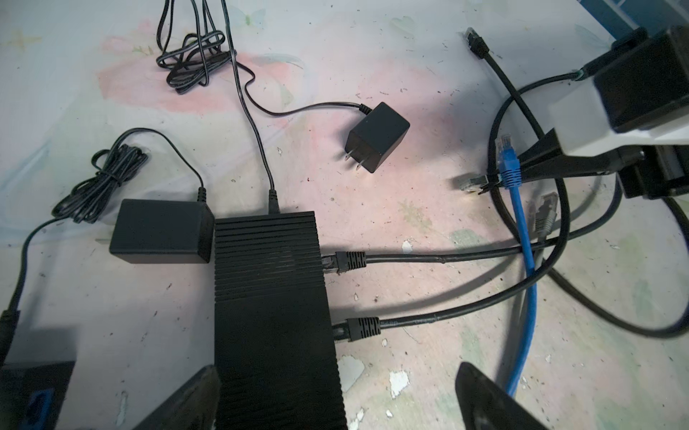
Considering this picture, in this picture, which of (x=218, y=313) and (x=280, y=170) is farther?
(x=280, y=170)

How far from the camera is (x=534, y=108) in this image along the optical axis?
302 mm

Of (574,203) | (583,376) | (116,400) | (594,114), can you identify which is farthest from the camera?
(574,203)

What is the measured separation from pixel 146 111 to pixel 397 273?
24.8 centimetres

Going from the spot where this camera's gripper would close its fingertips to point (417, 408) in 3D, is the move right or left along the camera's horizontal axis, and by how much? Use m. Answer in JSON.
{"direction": "right", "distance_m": 0.058}

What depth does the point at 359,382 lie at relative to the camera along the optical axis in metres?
0.16

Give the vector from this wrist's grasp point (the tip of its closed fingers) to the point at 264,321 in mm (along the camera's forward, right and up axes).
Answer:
(47, -40, 4)

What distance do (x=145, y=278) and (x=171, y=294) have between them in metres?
0.02

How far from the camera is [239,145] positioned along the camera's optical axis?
0.21 meters

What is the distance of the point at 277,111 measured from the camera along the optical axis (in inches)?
9.08

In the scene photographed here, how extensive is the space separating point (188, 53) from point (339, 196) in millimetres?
200

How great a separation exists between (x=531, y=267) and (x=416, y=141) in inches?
5.90

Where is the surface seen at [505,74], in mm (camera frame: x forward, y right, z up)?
(317, 224, 197)

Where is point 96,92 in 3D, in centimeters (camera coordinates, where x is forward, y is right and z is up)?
(20.6, -20.3, 11.4)

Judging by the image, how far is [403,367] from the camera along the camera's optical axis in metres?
0.17

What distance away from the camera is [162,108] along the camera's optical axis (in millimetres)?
211

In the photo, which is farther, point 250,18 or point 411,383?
point 250,18

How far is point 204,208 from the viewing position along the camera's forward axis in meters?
0.16

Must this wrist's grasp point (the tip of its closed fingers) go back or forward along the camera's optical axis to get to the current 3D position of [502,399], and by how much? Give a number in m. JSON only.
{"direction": "back", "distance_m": 0.023}

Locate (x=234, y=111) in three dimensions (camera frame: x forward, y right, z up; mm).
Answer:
(222, -93, 106)

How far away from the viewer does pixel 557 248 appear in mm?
212

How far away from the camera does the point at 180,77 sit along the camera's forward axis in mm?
215

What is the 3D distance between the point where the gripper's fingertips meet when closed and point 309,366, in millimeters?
48

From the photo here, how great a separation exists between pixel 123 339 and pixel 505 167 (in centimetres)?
30.4

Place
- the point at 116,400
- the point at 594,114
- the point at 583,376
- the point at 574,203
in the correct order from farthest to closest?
the point at 574,203
the point at 583,376
the point at 116,400
the point at 594,114

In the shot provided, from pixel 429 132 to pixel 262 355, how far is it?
0.25 m

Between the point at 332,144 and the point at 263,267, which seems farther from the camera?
the point at 332,144
